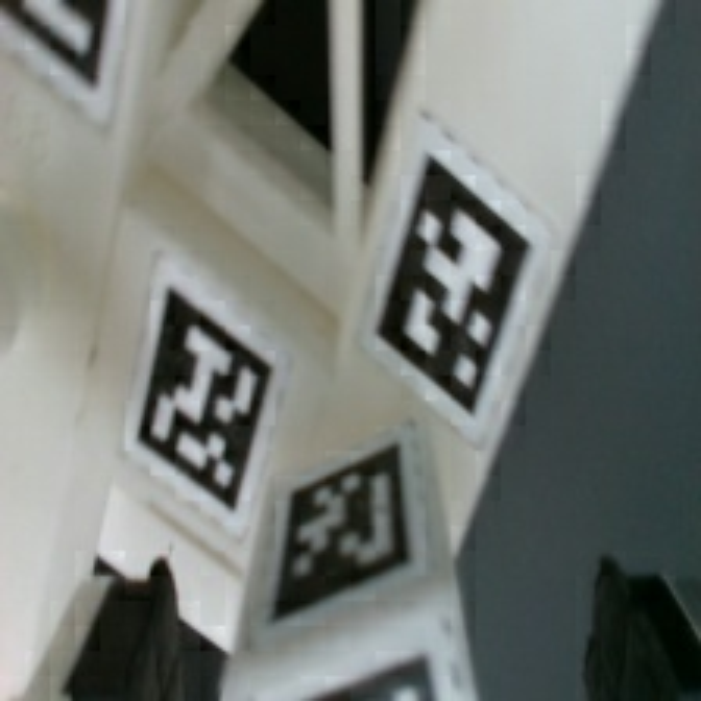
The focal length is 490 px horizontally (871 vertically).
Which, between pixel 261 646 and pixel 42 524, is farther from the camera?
pixel 42 524

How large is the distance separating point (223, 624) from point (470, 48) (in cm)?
8.3

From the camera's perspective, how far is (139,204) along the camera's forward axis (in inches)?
3.44

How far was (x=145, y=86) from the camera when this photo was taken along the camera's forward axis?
85mm

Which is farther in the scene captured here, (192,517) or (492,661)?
(492,661)

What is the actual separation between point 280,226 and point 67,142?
3.6cm

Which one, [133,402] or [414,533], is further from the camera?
[133,402]

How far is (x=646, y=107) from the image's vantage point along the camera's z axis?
6.84 inches

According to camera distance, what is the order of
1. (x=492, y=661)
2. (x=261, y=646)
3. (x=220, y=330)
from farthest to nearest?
1. (x=492, y=661)
2. (x=220, y=330)
3. (x=261, y=646)

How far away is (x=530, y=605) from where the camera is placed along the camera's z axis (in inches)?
8.65

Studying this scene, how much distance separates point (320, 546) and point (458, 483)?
0.103 feet

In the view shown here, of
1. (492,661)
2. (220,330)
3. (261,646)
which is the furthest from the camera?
(492,661)

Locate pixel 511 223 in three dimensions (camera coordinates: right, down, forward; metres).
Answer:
(0.027, -0.012, 0.085)

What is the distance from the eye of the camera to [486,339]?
0.292 ft

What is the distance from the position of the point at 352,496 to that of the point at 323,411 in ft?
0.05

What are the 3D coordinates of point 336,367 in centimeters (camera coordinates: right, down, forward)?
(-0.4, 0.2, 9.1)

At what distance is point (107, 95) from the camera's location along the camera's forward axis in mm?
82

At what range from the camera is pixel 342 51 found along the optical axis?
0.09 metres

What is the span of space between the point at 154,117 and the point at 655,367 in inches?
7.42

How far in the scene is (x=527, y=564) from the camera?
21.5 centimetres

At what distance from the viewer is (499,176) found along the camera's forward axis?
8.3 centimetres

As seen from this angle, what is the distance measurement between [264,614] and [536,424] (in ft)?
0.51

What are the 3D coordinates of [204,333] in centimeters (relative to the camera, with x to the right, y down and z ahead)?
(-2.8, -0.1, 9.1)
